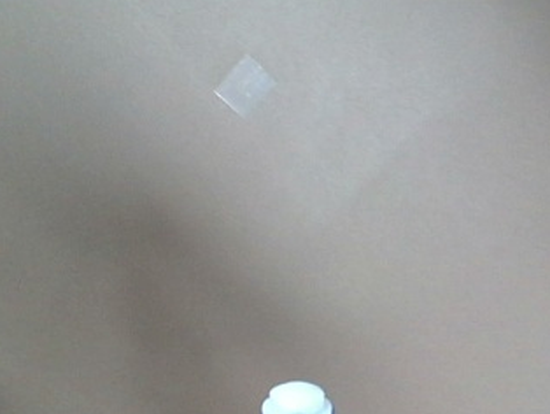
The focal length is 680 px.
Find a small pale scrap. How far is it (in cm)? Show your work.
Position in the image: (247, 86)
Opposite edges: (229, 104), (262, 68)
Apparent size = sqrt((262 - 229)^2 + (104 - 68)^2) = 49 px
Physical size ≈ 2.9 cm
Distance = focal length * physical size / apparent size = 680 * 2.9 / 49 = 40.2 cm
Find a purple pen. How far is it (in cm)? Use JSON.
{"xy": [296, 413], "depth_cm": 13.9}
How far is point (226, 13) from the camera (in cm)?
39.1
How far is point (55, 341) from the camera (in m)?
0.42
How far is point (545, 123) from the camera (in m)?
0.43
